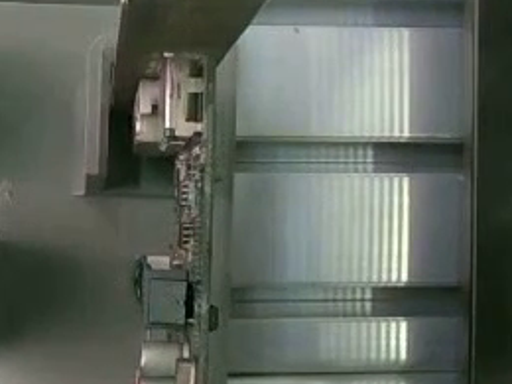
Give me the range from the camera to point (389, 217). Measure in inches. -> Approx. 8.8 inches
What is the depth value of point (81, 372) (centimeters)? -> Approx. 19.7 centimeters
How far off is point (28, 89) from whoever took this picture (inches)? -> Approx. 8.0 inches
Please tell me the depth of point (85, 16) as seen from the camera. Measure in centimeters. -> Approx. 21.0 centimeters
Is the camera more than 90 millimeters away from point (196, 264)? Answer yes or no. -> Yes
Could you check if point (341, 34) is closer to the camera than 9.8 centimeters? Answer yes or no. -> No
